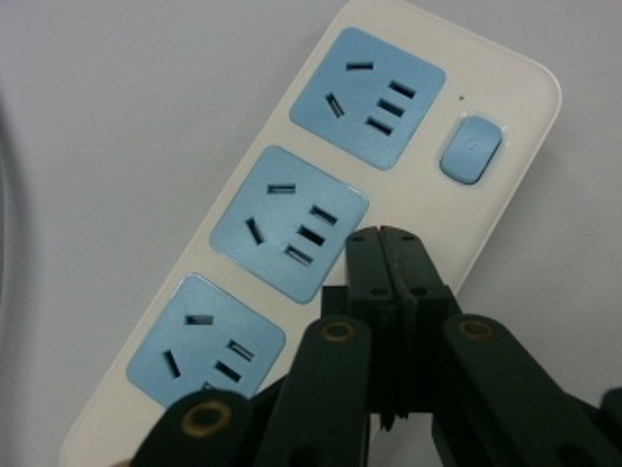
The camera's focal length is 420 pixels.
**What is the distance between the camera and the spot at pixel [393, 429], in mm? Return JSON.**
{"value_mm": 129}

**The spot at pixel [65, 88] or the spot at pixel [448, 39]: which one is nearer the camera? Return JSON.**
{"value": "spot at pixel [448, 39]"}

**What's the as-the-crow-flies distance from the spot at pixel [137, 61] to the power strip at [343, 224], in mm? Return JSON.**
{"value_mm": 117}

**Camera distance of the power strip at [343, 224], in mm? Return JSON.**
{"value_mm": 114}

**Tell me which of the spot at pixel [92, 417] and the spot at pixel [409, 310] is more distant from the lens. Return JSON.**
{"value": "spot at pixel [92, 417]"}

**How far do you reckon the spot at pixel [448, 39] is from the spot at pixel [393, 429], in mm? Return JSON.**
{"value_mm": 117}

